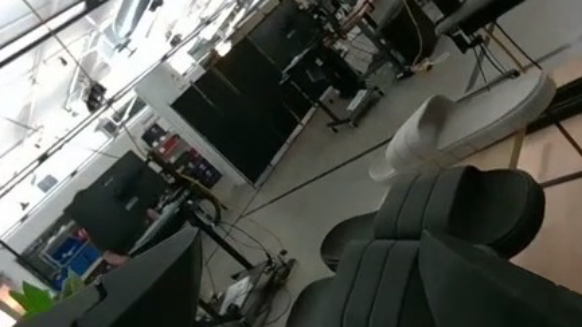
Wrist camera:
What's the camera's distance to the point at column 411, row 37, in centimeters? 460.5 cm, roughly.
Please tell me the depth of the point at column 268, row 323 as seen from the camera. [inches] Somewhere near 116.6 in.
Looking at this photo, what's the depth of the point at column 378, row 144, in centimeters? Approximately 381.9 cm.
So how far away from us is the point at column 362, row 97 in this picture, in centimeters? The depth is 494.4 cm.
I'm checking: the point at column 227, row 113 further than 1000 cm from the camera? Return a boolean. False
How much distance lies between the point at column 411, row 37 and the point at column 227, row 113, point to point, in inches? That's roughly 88.0 in.
